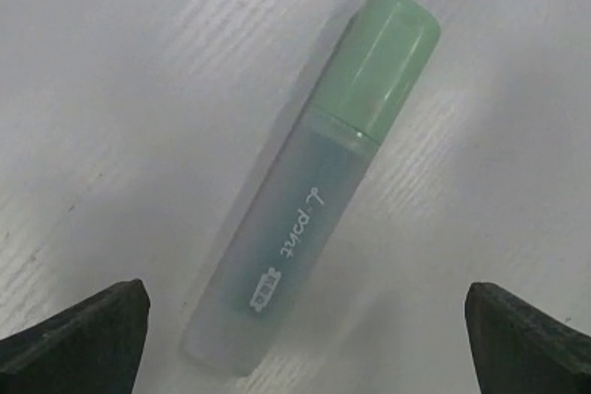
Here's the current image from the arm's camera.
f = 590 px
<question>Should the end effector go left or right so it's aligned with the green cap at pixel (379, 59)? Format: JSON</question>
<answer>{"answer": "right"}</answer>
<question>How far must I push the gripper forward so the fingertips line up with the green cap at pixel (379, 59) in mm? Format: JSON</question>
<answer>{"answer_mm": 57}</answer>
